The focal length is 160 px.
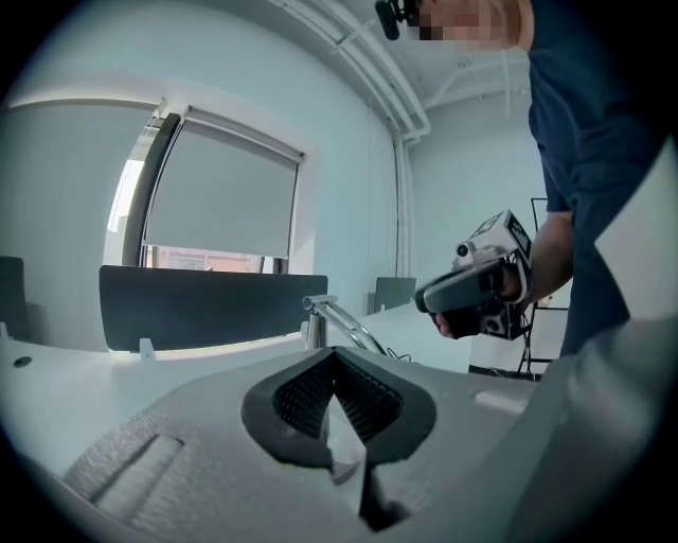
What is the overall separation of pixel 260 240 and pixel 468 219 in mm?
1906

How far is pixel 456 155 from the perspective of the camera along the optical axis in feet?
4.591

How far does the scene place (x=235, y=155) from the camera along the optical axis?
64.7 centimetres

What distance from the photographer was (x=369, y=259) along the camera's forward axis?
3.839ft

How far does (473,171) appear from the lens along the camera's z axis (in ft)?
4.242

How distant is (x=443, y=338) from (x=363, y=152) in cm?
144.1

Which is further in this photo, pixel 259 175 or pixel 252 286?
pixel 259 175

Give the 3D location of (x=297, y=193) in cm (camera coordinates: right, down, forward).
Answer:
(-25.3, -47.7, 93.1)

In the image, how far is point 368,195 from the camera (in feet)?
3.862

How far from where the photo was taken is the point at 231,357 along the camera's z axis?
0.416 m

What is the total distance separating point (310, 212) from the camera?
2.683 ft

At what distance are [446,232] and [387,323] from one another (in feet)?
4.293

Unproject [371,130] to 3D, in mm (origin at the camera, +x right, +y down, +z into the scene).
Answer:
(336, -1383, 1283)

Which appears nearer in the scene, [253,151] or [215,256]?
[253,151]

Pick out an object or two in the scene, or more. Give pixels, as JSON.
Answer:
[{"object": "lamp", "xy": [337, 317]}]

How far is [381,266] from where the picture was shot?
4.378ft

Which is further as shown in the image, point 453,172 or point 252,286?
point 453,172

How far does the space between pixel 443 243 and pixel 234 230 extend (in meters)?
1.843
